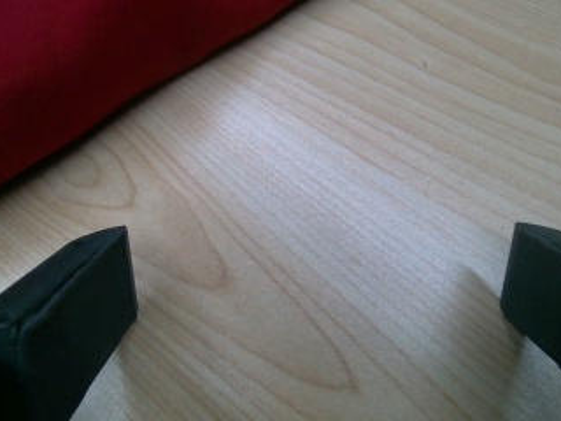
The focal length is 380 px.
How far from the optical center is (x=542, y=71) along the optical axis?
132 mm

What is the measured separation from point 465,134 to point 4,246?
0.139 m

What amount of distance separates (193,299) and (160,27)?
7.9 centimetres

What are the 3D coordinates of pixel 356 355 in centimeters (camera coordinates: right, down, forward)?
(1.8, 3.5, 9.1)

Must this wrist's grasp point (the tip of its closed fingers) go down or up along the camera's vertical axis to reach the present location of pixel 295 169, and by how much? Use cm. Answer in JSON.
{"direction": "up", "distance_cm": 2.1}

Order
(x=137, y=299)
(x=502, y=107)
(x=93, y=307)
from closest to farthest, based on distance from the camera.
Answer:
(x=93, y=307), (x=137, y=299), (x=502, y=107)

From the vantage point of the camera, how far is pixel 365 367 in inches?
3.53

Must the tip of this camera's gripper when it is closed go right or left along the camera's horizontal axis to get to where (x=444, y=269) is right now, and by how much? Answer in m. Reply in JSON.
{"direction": "right", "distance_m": 0.034}

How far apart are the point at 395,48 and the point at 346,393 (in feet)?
0.380

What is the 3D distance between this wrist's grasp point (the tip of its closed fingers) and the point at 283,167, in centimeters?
2.3

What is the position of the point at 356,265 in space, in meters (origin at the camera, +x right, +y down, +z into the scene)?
(0.020, 0.015, 0.101)

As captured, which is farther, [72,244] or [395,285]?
[395,285]

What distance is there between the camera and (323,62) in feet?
0.440

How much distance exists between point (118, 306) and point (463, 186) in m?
0.097

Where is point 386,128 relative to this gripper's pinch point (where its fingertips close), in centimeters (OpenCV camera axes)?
(2.5, -3.4, 0.8)

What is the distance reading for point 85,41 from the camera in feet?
0.334

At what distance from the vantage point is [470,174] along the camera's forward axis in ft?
0.371

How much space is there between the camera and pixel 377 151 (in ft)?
0.383

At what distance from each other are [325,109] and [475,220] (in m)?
0.057

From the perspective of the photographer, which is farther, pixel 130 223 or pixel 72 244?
pixel 130 223

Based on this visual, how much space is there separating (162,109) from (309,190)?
0.056 metres

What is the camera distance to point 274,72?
132mm

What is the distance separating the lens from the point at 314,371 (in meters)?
0.089

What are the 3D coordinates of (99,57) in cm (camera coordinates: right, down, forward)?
(-5.1, -4.3, 10.5)

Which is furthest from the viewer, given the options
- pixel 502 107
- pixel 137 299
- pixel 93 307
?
pixel 502 107

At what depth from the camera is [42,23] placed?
97mm

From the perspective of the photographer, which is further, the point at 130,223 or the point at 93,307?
the point at 130,223
